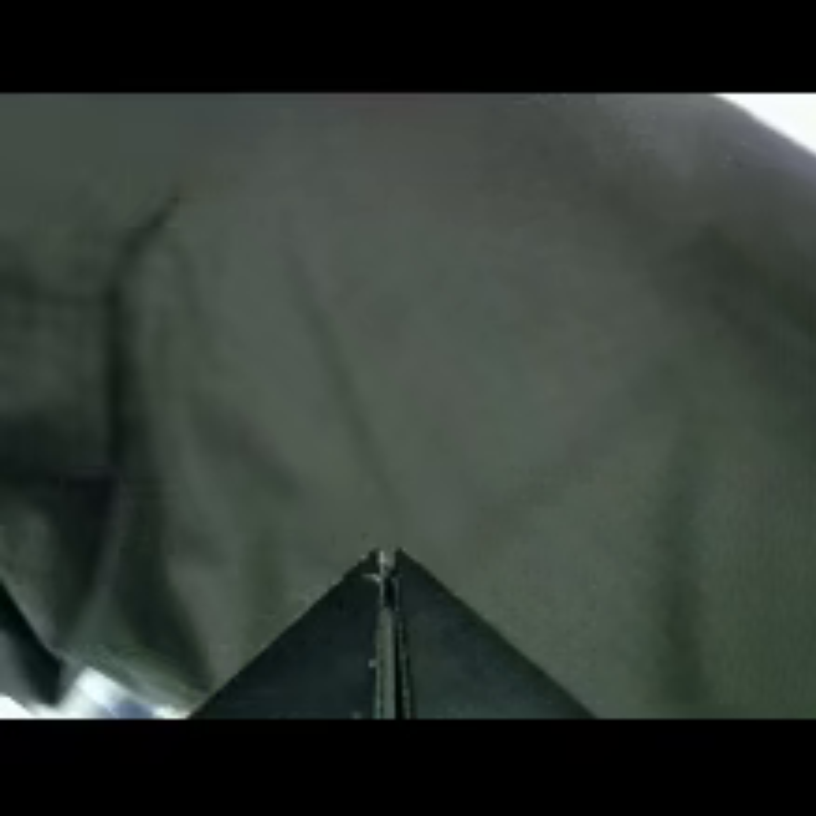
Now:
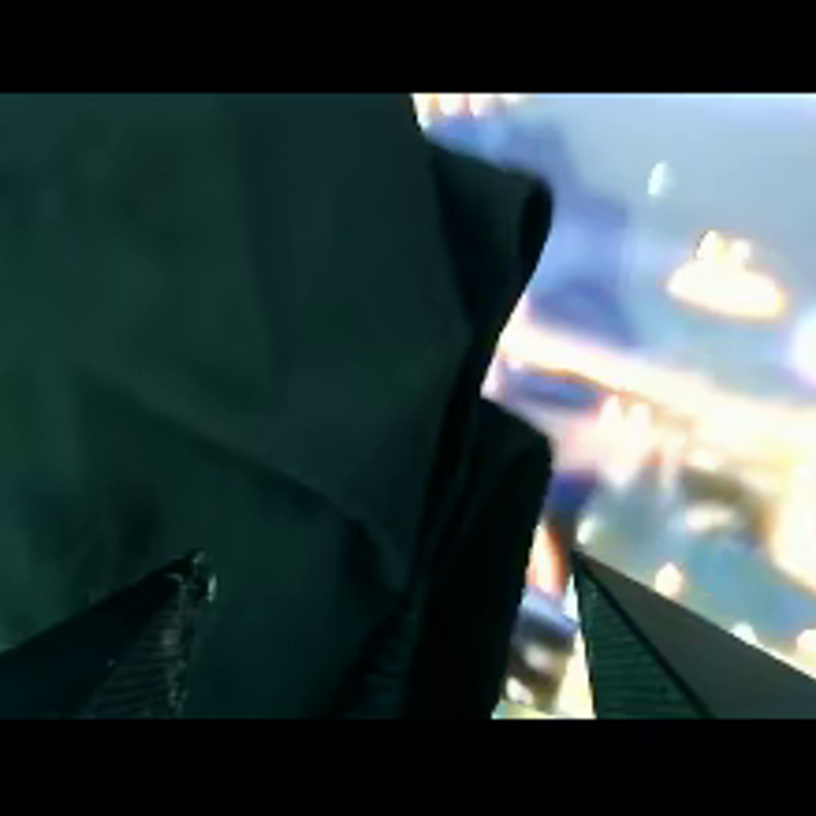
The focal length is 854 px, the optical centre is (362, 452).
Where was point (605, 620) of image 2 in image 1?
on the gripper
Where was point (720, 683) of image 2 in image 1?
on the gripper
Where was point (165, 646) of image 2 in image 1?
on the gripper
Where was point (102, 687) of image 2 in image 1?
on the gripper
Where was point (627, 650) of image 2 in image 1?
on the gripper
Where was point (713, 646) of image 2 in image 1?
on the gripper
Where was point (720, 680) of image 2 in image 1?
on the gripper
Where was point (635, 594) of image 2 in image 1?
on the gripper
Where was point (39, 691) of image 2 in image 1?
on the gripper
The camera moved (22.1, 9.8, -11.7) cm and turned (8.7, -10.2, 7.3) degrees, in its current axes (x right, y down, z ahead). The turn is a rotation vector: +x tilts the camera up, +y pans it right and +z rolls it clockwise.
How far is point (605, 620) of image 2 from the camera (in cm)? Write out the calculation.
Same point in image 1: it moves with the camera, so can't triangulate
Depth by eye ≈ 14.6 cm
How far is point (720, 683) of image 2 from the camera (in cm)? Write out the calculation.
Same point in image 1: it moves with the camera, so can't triangulate
Depth by eye ≈ 11.2 cm
